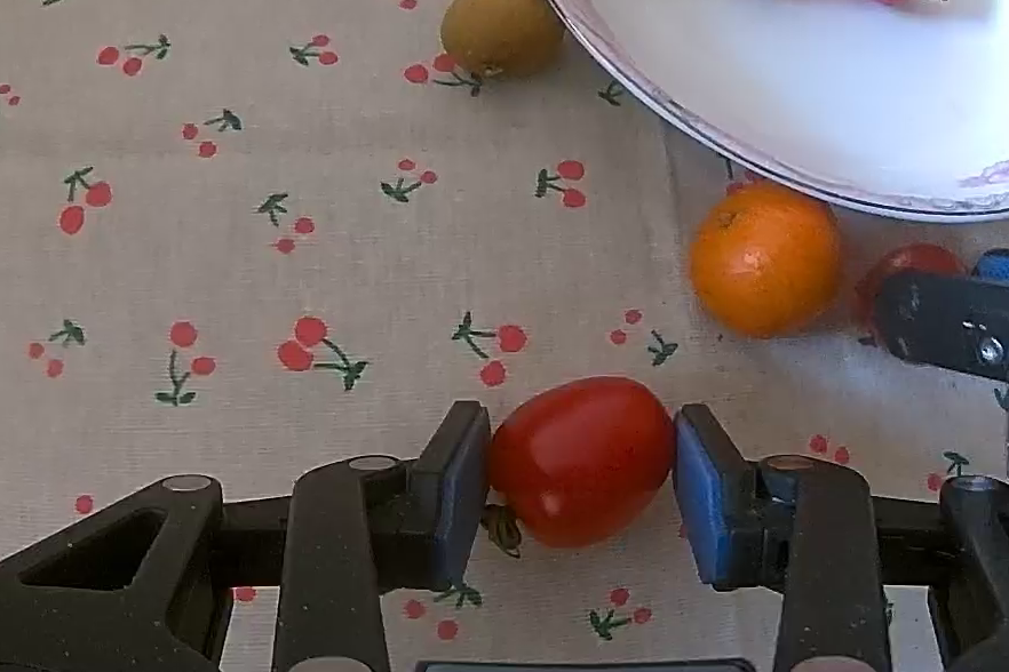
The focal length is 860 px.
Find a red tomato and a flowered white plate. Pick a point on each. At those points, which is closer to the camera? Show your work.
Red tomato: pixel (579, 458), depth ≈ 13.6 cm
Flowered white plate: pixel (979, 103), depth ≈ 22.5 cm
Comparison: 13.6 < 22.5
Answer: red tomato
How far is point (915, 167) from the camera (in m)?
0.210
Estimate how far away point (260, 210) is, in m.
0.182
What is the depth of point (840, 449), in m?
0.185
